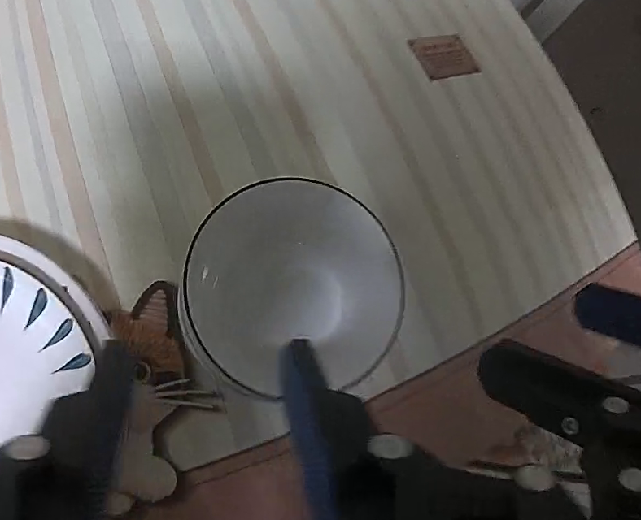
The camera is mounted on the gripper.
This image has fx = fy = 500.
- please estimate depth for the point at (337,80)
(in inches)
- ~16.0 in
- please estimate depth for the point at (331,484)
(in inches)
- ~3.1 in
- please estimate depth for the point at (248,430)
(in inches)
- ~12.4 in
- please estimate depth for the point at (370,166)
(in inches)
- ~15.5 in
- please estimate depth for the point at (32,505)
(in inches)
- ~2.4 in
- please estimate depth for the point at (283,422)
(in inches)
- ~12.8 in
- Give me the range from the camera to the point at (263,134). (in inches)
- ~14.6 in
